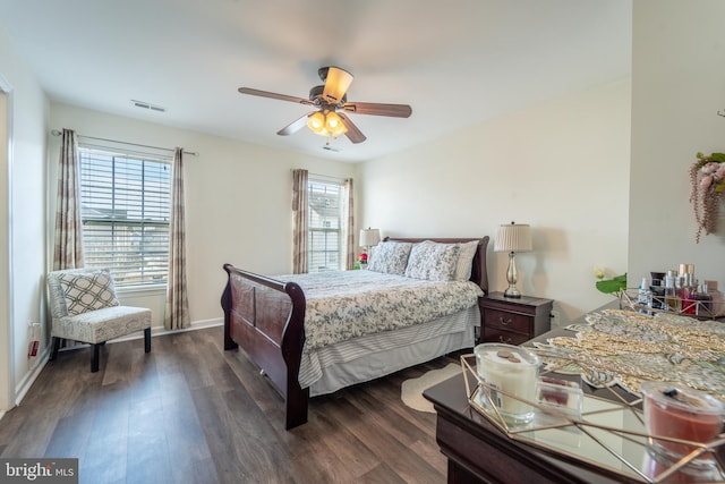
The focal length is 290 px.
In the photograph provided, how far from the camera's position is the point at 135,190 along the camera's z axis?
3.64 m

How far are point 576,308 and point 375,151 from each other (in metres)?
3.47

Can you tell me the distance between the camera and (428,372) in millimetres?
2721

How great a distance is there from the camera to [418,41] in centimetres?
209

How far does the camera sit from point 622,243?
2.57 metres

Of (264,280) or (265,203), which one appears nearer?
(264,280)

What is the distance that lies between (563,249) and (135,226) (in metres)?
4.95

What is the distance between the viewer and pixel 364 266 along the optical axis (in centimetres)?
488

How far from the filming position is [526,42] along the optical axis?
2094mm

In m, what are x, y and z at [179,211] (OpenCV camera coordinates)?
(-2.36, -0.39, 3.74)

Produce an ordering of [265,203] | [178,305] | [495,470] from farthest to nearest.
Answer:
[265,203] → [178,305] → [495,470]

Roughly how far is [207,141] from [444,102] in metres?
3.16

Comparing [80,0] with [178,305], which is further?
[178,305]

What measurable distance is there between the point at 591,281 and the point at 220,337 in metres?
4.11

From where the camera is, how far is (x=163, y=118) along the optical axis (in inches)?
138

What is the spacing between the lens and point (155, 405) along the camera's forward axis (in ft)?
7.09

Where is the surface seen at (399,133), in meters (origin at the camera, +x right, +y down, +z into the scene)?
(0.50, -1.48, 3.95)

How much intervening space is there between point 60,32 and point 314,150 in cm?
298

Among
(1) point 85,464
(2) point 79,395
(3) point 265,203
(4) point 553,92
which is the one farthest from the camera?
(3) point 265,203

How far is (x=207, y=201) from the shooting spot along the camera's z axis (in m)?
4.04

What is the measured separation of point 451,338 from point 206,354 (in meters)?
2.60

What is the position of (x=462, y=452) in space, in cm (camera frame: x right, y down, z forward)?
(20, 42, 57)

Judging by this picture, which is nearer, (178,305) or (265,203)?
(178,305)
